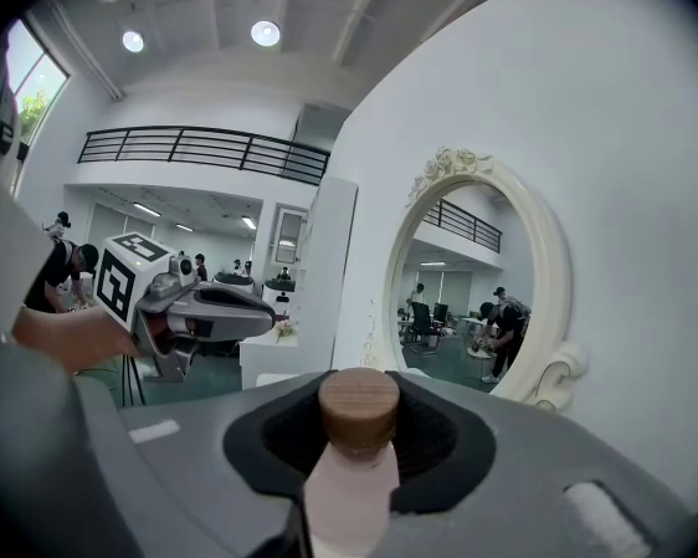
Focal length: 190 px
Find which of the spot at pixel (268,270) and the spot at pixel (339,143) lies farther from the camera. The spot at pixel (268,270)
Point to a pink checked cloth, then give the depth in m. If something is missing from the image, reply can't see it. can't see it
